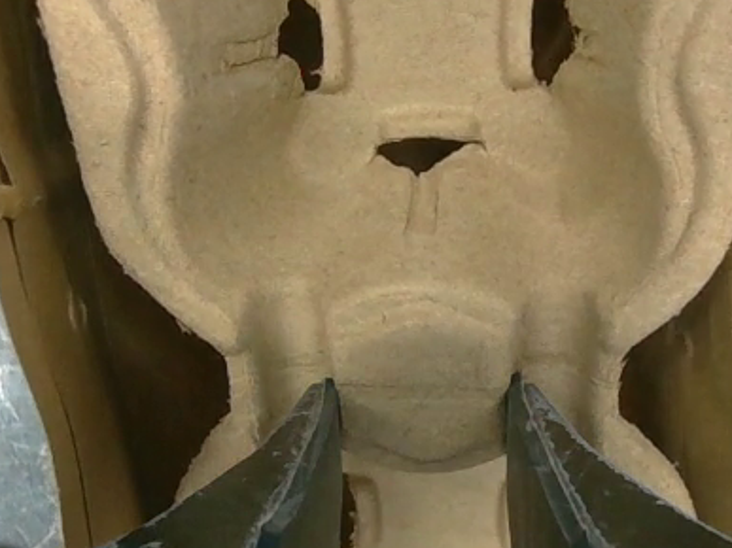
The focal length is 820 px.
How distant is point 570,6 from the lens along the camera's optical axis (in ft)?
0.47

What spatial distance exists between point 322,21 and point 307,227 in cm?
4.0

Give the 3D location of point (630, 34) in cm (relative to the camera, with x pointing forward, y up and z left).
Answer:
(12.5, 3.7, -4.1)

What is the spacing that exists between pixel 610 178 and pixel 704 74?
0.03 metres

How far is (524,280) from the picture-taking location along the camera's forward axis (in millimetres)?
140

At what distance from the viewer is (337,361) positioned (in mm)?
142

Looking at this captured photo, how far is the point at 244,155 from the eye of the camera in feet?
0.49

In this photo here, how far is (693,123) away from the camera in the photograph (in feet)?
0.40

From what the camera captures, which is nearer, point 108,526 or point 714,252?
point 714,252

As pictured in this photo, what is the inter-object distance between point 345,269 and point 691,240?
5.8cm

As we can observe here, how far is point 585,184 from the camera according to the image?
0.478ft

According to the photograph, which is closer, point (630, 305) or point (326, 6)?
point (630, 305)

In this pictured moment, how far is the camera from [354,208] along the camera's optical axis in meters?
0.15

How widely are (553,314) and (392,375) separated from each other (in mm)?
30

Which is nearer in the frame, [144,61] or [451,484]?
[144,61]

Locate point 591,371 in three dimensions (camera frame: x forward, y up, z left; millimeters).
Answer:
(140, -17, -40)

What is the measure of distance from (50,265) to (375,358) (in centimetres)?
5.8

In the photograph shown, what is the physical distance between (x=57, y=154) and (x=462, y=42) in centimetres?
7.7

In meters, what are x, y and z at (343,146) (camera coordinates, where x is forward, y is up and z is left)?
(0.161, 0.025, 0.004)

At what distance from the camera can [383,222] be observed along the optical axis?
152 millimetres

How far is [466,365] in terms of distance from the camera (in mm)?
139
